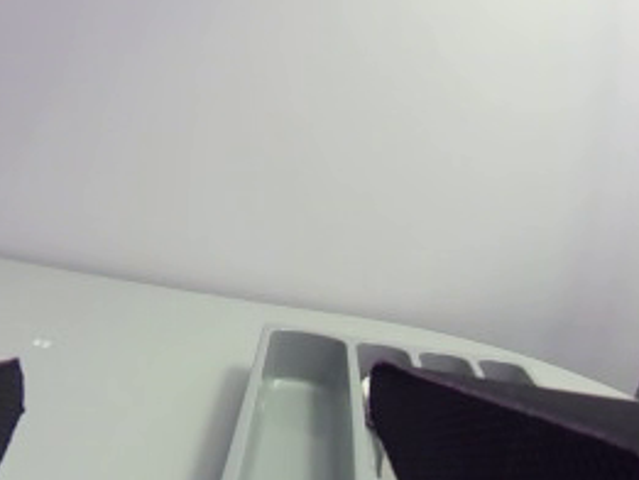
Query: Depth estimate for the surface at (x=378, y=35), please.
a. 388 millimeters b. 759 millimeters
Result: b
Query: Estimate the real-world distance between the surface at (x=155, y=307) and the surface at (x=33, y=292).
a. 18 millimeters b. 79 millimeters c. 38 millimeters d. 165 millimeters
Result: d
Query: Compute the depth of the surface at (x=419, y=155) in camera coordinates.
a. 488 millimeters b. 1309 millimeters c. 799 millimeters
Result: c
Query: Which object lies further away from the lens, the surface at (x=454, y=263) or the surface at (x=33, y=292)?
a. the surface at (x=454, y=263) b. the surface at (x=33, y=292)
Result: a
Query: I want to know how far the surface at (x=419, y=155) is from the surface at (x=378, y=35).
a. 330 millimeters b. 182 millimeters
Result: b
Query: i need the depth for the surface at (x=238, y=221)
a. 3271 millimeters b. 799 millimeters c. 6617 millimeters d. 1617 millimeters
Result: b
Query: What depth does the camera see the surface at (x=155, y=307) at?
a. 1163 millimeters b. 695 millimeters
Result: b
